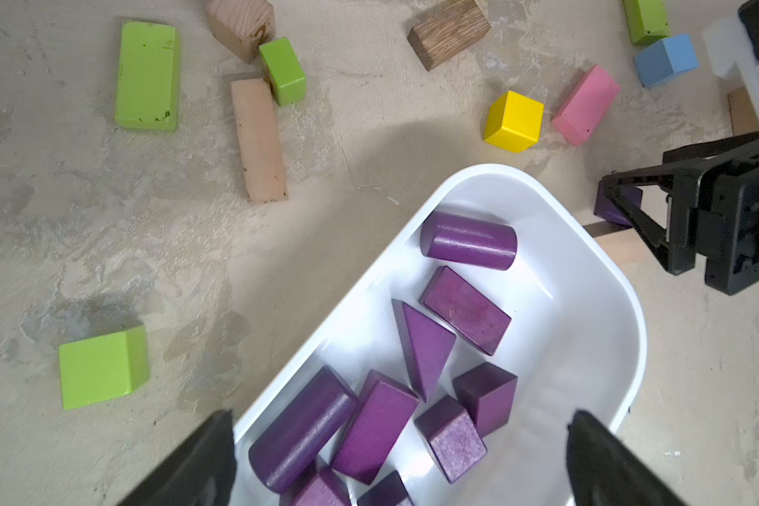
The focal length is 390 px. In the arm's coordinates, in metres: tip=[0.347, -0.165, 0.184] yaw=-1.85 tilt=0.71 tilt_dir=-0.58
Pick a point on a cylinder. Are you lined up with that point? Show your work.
Cylinder: at (458, 238)
Where the gripper would land if lowered straight down: (341, 344)
Gap right in the image ~ 0.070 m
Gap up in the image ~ 0.062 m
Image right, in the arm's axes = (cos(yaw), sin(yaw)) = (cos(-1.85), sin(-1.85)) = (-0.276, -0.961)
Image up, in the arm's axes = (-sin(yaw), cos(yaw)) = (0.961, -0.276)
Move = gap right * image right + gap up * image up = 0.070 * (-0.276, -0.961) + 0.062 * (0.961, -0.276) = (0.040, -0.084) m
New position = tip + move = (0.347, -0.165) + (0.040, -0.084) = (0.387, -0.249) m
Distance to move = sqrt(0.040**2 + (-0.084)**2) = 0.093 m
Lined up (within 0.02 m)? 0.093 >= 0.02, so no
